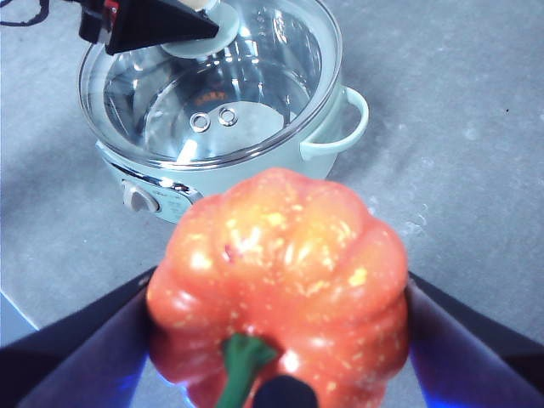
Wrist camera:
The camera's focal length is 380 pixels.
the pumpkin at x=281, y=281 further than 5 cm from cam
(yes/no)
yes
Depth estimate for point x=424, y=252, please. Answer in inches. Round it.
Roughly 15 in.
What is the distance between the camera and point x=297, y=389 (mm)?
Maybe 79 mm.
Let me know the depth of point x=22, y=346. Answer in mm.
Close to 78 mm.
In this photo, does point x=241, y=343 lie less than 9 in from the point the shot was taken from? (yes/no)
yes
